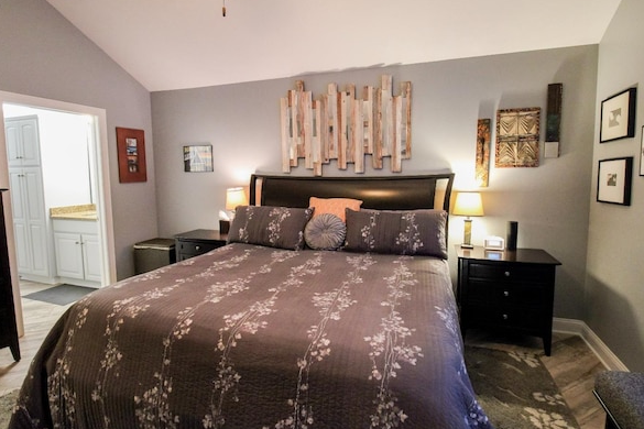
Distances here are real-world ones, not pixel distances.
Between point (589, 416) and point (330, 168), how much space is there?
8.41 ft

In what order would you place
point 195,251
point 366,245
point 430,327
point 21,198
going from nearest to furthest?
point 430,327, point 366,245, point 195,251, point 21,198

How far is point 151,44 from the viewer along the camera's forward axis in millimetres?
3280

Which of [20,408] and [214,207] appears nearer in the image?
[20,408]

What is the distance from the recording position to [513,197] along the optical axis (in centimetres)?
300

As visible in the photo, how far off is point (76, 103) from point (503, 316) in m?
4.15

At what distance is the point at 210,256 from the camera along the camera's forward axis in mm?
2525

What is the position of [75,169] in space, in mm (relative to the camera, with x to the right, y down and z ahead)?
(-3205, -580, 4360)

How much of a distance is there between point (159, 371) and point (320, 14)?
274 centimetres

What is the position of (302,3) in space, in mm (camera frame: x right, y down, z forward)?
(-160, -1674, 2708)

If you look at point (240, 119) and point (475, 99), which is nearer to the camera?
point (475, 99)

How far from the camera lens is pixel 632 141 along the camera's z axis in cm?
225

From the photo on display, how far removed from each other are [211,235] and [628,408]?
322 centimetres

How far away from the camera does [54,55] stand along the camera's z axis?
9.73 feet

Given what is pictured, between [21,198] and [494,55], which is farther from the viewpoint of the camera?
[21,198]

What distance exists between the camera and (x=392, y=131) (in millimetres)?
3199

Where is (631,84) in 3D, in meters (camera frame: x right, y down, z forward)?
(1.98, -0.84, 2.26)

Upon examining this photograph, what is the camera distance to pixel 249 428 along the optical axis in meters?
1.23

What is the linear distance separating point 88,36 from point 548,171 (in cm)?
438

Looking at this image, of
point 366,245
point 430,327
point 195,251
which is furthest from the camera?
point 195,251

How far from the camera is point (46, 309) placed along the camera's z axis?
11.4ft

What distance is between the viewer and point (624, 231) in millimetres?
2307

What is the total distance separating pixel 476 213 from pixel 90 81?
3.80 m
